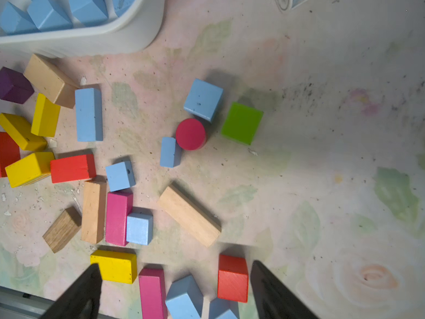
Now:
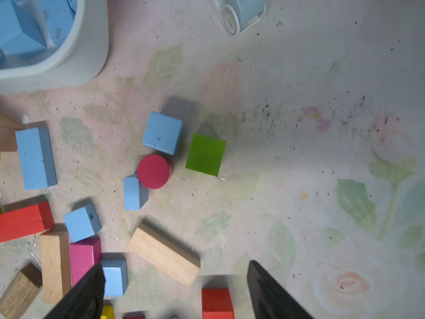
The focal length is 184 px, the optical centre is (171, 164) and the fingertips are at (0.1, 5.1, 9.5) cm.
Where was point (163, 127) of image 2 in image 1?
[205, 93]
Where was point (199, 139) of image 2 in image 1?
[238, 108]
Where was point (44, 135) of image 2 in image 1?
[98, 96]
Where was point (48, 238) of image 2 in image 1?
[90, 185]
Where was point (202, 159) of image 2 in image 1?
[237, 127]
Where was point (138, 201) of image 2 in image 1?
[173, 160]
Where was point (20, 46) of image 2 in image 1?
[88, 15]
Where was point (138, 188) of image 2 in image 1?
[174, 149]
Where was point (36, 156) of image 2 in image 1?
[89, 113]
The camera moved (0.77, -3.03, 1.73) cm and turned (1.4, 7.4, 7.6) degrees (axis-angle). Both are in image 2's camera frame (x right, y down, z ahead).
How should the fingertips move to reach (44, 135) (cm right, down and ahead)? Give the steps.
Same point in image 1: (98, 96)
Lens distortion: small, but non-square pixels can throw off triangulation
Depth: about 20.2 cm
Right of the camera: about -13.9 cm
Down from the camera: about -2.9 cm
From the fingertips = (right, down, depth) - fingertips = (-13.9, -2.9, 20.2) - (0.1, 5.1, 9.5) = (-14.0, -8.0, 10.7) cm
Between the fingers? no
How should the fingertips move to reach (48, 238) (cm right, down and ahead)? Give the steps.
Same point in image 1: (90, 185)
Lens distortion: small, but non-square pixels can throw off triangulation
Depth: about 20.2 cm
Right of the camera: about -13.6 cm
Down from the camera: about 7.6 cm
From the fingertips = (right, down, depth) - fingertips = (-13.6, 7.6, 20.2) - (0.1, 5.1, 9.5) = (-13.7, 2.5, 10.7) cm
Between the fingers? no
